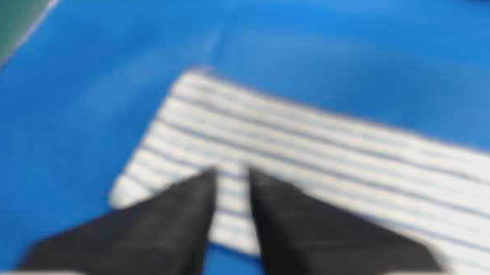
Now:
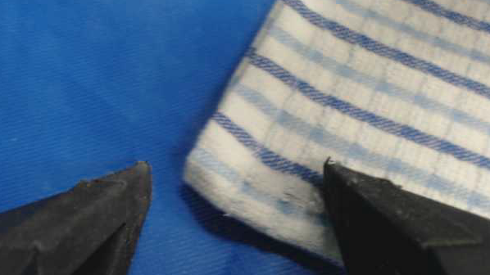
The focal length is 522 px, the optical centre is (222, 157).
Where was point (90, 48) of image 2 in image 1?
[60, 156]
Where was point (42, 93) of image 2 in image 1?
[37, 179]
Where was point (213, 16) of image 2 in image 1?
[121, 135]
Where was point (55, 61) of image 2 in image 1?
[42, 163]
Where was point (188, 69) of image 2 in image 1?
[109, 161]
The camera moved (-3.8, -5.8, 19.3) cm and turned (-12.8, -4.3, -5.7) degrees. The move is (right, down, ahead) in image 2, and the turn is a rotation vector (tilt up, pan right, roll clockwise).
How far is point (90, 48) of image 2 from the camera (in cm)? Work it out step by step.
Same point in image 1: (60, 156)
Lens distortion: small
Without the rotation = (60, 156) rotated by (12.8, 4.3, 5.7) degrees = (105, 24)
Shift in y = 24 - 48 = -24 px
Pixels from centre = 24 - 157 = -133 px
Depth = (focal length * move down - pixels from centre * move ahead) / shift = (522 * (-5.8) - (-133) * 19.3) / (-24) = (-3027.6 - (-2566.9)) / (-24) = -460.7 / (-24) = 19.2 cm
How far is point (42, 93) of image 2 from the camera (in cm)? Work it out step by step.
Same point in image 1: (37, 179)
Lens distortion: small
Without the rotation = (37, 179) rotated by (12.8, 4.3, 5.7) degrees = (82, 46)
Shift in y = 46 - 93 = -47 px
Pixels from centre = 46 - 157 = -111 px
Depth = (focal length * move down - pixels from centre * move ahead) / shift = (522 * (-5.8) - (-111) * 19.3) / (-47) = (-3027.6 - (-2142.3)) / (-47) = -885.3 / (-47) = 18.8 cm
